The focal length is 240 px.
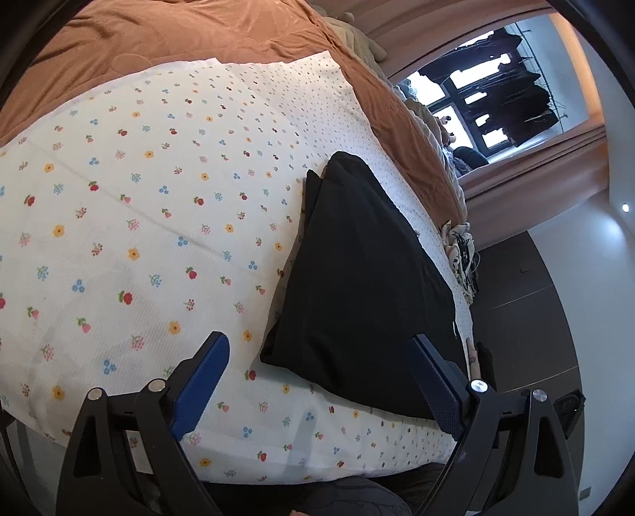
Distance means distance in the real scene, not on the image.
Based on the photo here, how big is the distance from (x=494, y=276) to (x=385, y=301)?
2.024m

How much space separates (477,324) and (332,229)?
189.9 cm

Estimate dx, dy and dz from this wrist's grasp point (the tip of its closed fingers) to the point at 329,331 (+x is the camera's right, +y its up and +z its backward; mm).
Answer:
(11, -13, -57)

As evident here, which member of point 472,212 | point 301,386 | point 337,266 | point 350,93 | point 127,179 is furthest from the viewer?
point 472,212

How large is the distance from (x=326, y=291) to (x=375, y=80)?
0.833 metres

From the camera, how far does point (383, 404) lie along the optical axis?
0.216 metres

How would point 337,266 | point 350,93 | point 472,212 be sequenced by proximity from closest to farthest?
point 337,266, point 350,93, point 472,212

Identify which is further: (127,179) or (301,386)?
(301,386)

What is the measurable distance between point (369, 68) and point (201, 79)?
0.778 m

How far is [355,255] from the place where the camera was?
257 mm

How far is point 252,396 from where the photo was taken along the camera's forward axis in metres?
0.130

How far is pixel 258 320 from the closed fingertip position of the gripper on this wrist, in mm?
46

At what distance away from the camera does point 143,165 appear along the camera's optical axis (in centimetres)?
12.1

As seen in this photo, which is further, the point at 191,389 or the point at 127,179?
the point at 127,179

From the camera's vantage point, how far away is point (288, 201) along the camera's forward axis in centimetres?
23.2

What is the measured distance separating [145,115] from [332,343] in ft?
0.771

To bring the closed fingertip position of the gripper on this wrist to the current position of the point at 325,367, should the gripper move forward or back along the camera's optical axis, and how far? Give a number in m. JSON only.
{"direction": "forward", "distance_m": 0.042}

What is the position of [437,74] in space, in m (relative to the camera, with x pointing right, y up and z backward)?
(0.957, 1.533, -1.291)

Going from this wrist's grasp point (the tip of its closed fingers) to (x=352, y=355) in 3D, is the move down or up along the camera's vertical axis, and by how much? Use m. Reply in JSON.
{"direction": "down", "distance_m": 0.038}

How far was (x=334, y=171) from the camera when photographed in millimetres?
309

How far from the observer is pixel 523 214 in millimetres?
1467

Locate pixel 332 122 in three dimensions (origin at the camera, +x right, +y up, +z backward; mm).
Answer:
(38, 333, -483)

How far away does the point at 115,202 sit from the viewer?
0.331ft

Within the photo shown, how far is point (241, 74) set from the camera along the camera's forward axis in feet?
0.861

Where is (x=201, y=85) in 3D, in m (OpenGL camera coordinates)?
(-0.123, 0.196, -0.186)

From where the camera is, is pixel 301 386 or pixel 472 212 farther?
pixel 472 212

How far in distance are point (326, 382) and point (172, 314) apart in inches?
4.68
